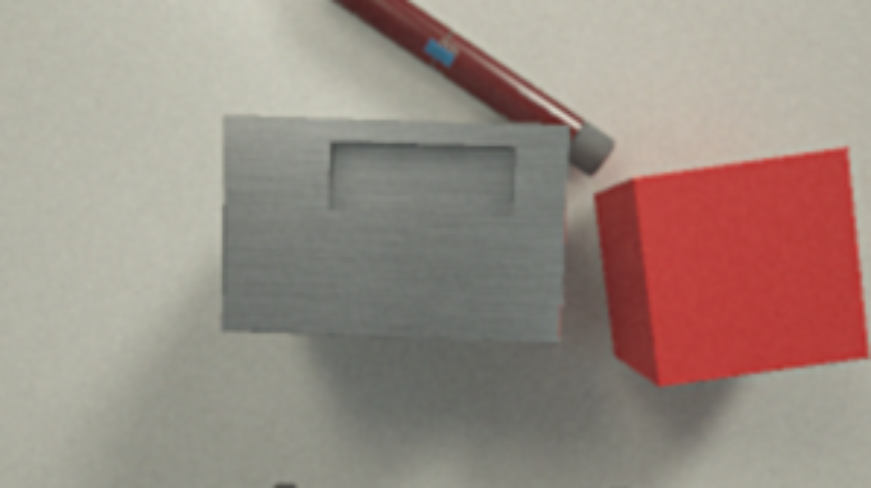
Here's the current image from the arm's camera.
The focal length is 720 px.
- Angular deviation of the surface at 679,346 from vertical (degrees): 90°
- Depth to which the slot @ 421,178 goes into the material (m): 0.005m
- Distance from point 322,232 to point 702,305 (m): 0.111m
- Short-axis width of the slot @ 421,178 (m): 0.018m
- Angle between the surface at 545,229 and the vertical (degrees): 90°
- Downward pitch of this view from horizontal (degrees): 88°
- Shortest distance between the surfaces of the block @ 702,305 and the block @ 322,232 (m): 0.021m
